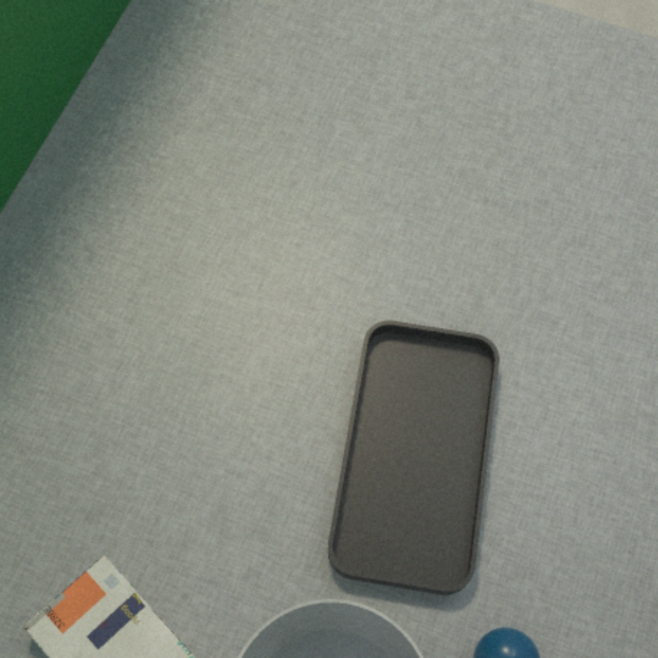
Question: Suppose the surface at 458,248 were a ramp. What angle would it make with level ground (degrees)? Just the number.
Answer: 0

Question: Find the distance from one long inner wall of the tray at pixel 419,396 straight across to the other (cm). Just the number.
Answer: 9.4

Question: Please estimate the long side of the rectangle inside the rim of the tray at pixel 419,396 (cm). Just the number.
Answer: 18.3

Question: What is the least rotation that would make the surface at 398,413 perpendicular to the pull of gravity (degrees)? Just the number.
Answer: 0

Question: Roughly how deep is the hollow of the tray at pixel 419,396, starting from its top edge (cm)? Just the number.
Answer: 1.4

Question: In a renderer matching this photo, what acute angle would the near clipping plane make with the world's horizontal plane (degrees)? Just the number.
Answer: 25

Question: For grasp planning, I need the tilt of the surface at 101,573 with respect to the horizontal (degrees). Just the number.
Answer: 0

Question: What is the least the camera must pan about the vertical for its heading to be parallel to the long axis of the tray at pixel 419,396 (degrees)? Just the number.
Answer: 10

